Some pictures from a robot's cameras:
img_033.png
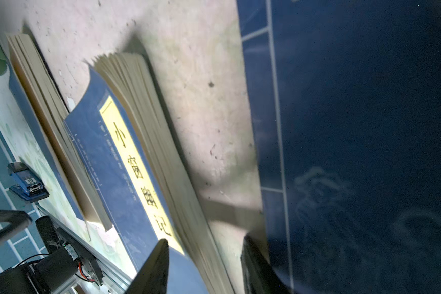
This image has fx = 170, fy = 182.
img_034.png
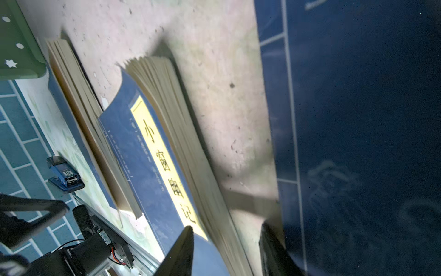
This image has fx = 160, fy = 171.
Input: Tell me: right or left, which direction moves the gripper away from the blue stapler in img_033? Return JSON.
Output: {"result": "right"}
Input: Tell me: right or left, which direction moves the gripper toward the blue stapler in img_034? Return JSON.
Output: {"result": "left"}
